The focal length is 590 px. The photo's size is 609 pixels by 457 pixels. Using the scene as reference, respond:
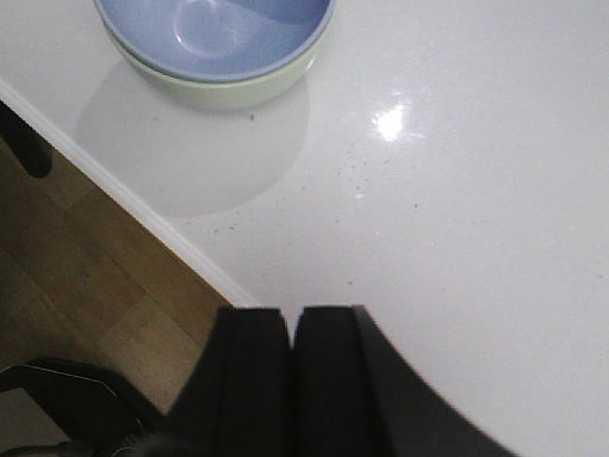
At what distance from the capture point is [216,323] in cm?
10.6

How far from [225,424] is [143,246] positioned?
1.072 m

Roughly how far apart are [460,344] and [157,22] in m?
0.260

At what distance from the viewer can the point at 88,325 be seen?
3.455ft

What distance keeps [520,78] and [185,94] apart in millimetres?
216

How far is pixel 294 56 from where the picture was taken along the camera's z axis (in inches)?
12.01

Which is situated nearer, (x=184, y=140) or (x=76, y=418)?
(x=184, y=140)

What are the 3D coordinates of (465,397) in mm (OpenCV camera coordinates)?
(80, 84, 305)

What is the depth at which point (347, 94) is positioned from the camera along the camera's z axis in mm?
372

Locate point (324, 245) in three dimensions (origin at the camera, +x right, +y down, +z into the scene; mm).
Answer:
(11, 9, 333)

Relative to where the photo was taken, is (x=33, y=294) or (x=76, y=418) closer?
(x=76, y=418)

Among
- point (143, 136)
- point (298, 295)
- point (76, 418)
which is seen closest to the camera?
point (298, 295)

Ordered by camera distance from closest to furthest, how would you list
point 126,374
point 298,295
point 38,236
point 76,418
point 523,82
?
point 298,295 → point 523,82 → point 76,418 → point 126,374 → point 38,236

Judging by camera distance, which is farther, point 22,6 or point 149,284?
point 149,284

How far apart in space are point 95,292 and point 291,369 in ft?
3.450

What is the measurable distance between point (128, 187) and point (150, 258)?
2.587 feet

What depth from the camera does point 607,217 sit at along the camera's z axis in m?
0.346

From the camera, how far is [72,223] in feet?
3.693

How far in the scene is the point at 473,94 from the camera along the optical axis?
0.376 m

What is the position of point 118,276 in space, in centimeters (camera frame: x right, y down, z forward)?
(-34.6, 8.8, 108.9)

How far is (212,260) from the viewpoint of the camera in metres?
0.327

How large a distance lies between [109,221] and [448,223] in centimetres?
91.4

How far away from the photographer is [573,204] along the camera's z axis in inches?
13.72
